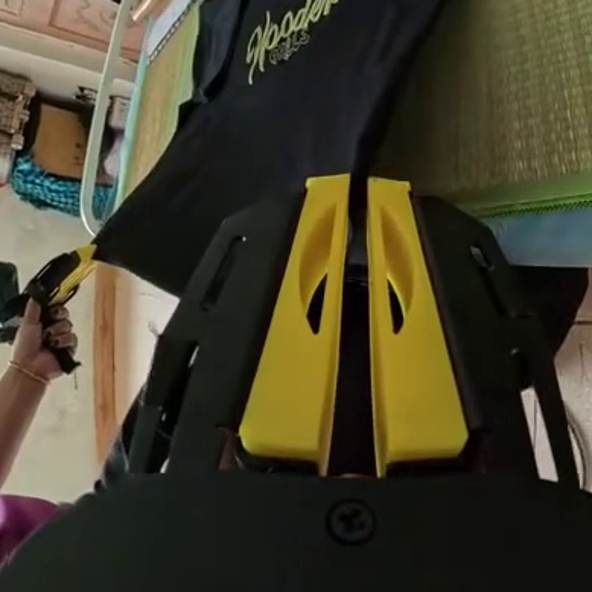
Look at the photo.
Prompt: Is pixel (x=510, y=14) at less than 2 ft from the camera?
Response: Yep

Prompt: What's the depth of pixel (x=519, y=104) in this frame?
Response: 0.9 ft

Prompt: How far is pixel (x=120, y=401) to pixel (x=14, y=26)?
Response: 9.0 ft

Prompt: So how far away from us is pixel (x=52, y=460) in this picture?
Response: 10.5 ft

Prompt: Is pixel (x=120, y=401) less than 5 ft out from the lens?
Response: Nope

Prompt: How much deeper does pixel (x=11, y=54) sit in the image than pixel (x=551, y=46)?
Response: 5.5 ft

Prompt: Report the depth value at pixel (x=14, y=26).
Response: 6.0 ft

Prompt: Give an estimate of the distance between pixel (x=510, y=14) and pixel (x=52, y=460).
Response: 13.1 ft

